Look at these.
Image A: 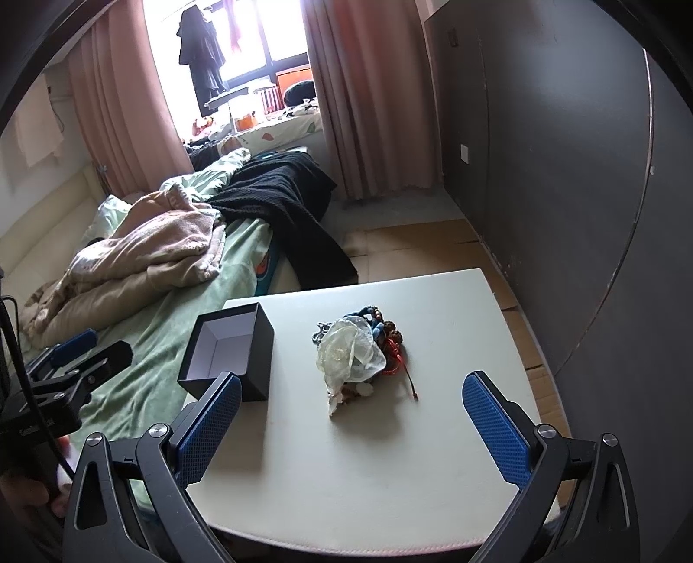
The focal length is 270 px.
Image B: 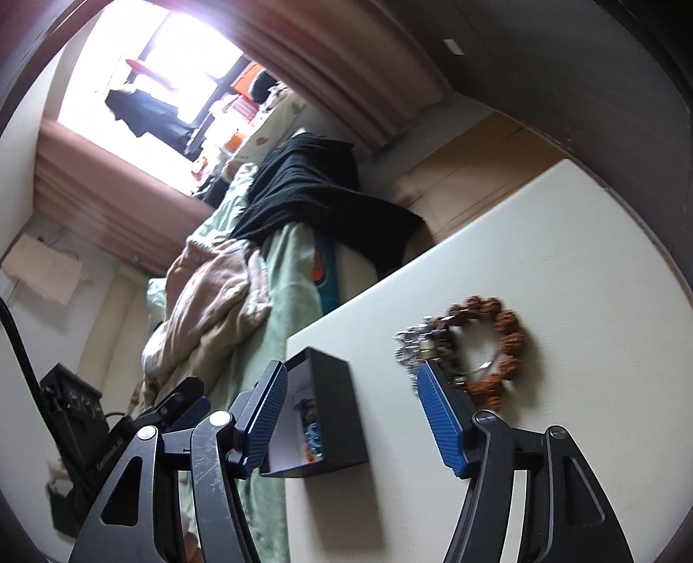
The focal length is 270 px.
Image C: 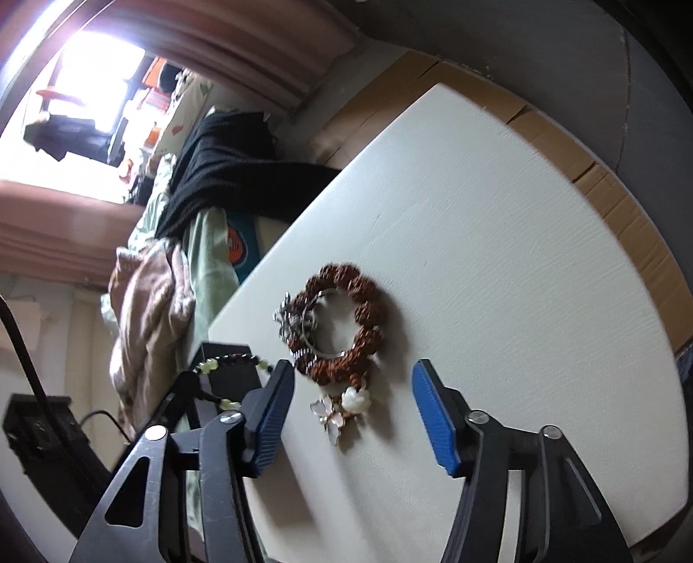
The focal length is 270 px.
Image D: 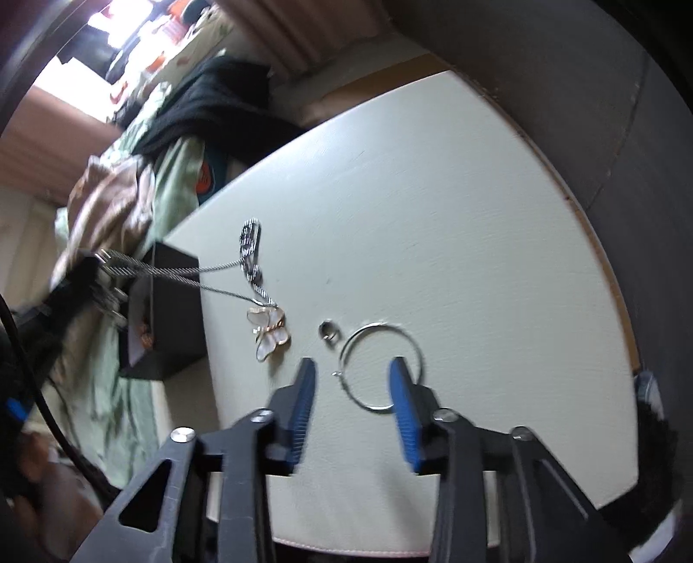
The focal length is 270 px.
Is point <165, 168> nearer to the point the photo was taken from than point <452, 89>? no
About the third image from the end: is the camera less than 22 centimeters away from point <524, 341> yes
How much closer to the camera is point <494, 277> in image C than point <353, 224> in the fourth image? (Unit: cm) 5.1 centimeters
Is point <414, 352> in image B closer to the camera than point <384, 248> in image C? no
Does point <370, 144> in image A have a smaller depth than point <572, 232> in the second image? no
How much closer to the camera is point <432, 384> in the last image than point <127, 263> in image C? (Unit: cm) 41.3 centimeters
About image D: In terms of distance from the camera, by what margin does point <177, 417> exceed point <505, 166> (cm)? 8.2 centimeters
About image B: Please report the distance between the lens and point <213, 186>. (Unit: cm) 155.0 centimeters
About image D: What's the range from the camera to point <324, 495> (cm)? 14.2 centimeters
